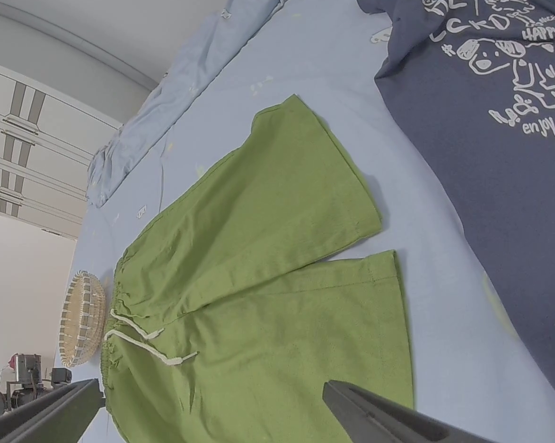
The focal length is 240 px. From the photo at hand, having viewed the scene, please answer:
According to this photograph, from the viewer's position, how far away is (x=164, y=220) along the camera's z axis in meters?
0.449

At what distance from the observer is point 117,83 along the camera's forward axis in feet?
4.151

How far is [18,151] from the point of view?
1018 mm

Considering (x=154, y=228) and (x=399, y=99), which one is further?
(x=154, y=228)

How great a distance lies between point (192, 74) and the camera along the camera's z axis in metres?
0.620

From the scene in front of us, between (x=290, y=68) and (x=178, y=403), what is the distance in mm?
549

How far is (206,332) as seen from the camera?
277 mm

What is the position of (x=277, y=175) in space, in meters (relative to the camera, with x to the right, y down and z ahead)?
(0.000, -0.059, 0.321)

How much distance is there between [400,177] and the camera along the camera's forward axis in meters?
0.226

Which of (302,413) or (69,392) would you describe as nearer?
(69,392)

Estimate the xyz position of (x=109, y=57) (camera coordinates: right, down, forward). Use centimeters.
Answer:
(-99.3, -114.3, 122.8)

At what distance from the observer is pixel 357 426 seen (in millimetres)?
65

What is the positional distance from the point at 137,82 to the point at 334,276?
73.45 inches

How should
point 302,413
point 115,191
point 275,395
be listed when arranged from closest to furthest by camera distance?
point 302,413 → point 275,395 → point 115,191

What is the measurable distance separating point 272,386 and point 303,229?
0.154 m

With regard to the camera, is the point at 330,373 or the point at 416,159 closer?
the point at 330,373

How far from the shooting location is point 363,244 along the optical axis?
0.724ft

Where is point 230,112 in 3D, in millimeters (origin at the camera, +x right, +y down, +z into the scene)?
(-83, -218, 470)

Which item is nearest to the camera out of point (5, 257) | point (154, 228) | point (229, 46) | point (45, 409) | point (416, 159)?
point (45, 409)

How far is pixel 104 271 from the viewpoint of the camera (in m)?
0.589

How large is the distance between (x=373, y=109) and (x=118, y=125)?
54.96 inches

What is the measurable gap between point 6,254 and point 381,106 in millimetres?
4060

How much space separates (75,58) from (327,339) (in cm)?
187.2
